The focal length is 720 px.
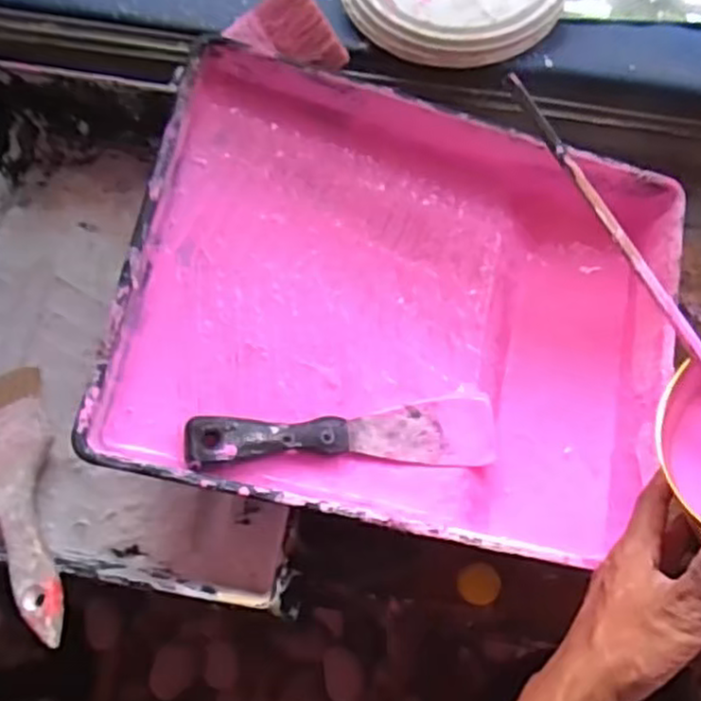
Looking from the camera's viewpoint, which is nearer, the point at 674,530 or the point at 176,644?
the point at 674,530

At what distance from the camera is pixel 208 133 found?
0.486 meters

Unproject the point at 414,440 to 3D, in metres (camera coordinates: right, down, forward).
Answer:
(0.042, 0.059, 0.473)

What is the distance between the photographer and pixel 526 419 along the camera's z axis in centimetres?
51.9

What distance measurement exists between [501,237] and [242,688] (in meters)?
0.970

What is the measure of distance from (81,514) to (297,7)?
41.1 centimetres

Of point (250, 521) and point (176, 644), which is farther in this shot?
point (176, 644)

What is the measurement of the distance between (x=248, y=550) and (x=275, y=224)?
21.7cm

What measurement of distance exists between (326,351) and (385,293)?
0.059m

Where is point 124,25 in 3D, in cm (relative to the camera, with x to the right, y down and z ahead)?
(-18.8, -27.0, 60.8)

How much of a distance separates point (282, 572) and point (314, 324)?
15.8 cm

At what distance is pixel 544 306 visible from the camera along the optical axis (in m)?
0.542

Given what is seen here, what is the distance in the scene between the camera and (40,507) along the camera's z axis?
48.9 cm

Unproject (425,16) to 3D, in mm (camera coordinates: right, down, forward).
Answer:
(58, -259, 564)

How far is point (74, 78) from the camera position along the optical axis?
0.539 meters

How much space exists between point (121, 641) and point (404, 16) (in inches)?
43.63

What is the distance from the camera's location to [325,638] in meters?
1.202

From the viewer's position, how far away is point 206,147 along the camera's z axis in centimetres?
48.3

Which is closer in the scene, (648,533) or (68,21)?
(648,533)

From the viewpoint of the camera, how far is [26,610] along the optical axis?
1.381 feet

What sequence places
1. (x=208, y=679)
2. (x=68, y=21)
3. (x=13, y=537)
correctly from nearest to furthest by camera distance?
(x=13, y=537) < (x=68, y=21) < (x=208, y=679)

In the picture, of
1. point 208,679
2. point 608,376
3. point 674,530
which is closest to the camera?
point 674,530

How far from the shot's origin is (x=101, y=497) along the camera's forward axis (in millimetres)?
494
